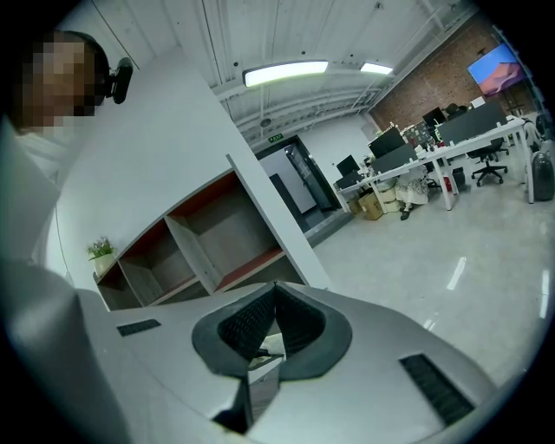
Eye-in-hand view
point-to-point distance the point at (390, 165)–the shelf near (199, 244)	254.1 centimeters
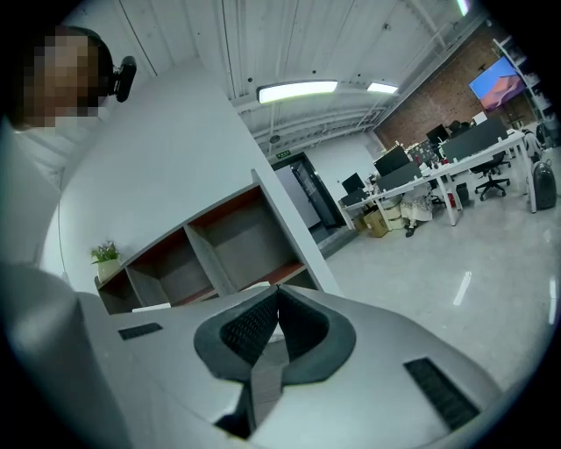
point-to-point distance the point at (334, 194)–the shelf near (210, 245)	364.1 centimeters
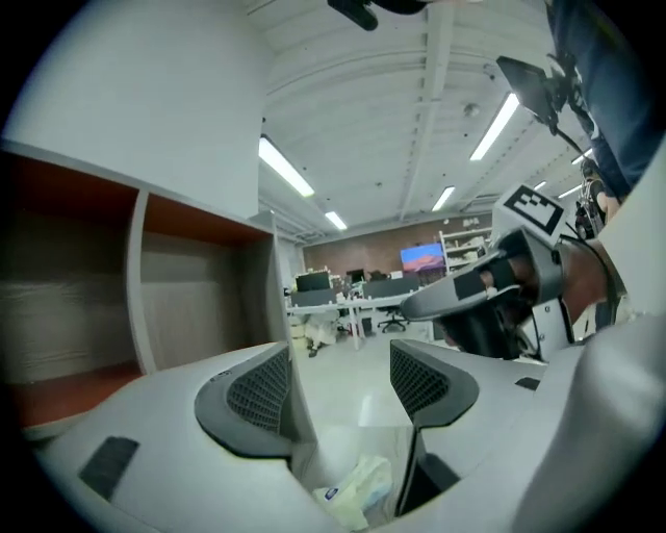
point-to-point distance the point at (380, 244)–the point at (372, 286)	287.6 centimeters
